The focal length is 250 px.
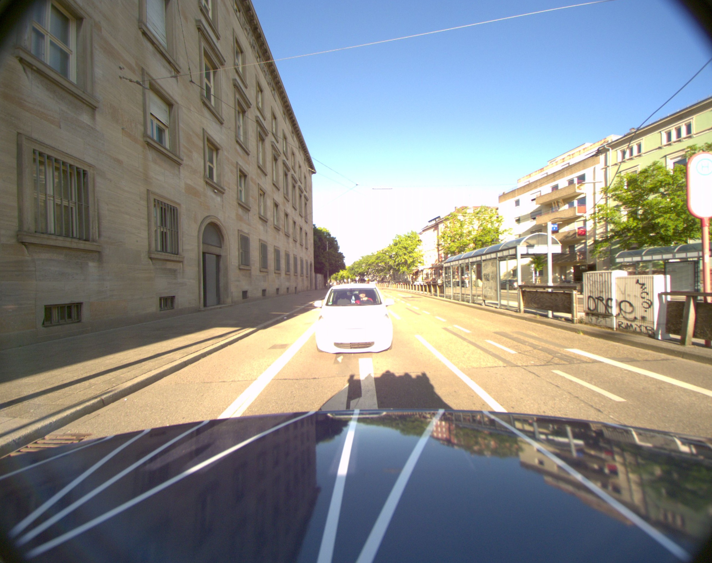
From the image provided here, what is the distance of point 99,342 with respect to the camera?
6520 mm

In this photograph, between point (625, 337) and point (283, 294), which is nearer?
point (625, 337)

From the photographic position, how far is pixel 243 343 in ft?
24.1

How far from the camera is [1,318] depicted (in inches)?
205

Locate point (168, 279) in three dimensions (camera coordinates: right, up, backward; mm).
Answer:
(-7402, 192, -9782)

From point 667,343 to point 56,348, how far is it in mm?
13614

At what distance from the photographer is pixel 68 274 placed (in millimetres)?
6430

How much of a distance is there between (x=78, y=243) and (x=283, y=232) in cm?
1844

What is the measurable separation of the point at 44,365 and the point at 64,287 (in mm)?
2475

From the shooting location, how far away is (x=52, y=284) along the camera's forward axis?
608 cm

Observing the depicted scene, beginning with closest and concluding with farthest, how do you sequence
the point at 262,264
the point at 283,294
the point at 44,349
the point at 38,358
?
the point at 38,358, the point at 44,349, the point at 262,264, the point at 283,294

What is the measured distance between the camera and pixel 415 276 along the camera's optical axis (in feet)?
249

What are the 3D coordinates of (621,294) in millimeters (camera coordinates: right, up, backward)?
(6187, -245, -5858)

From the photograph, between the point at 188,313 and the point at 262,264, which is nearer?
the point at 188,313

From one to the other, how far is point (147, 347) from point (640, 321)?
451 inches

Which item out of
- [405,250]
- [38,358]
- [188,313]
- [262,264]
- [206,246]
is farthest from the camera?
[405,250]

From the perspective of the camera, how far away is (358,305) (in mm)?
6930

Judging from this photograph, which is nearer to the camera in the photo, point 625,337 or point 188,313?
point 625,337

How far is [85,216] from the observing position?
6.81m

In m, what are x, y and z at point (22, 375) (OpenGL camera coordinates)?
(-5.84, -1.59, -4.36)

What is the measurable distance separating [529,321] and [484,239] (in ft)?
134

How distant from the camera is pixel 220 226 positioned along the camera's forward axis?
44.0ft

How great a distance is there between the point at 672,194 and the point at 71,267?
35300 mm
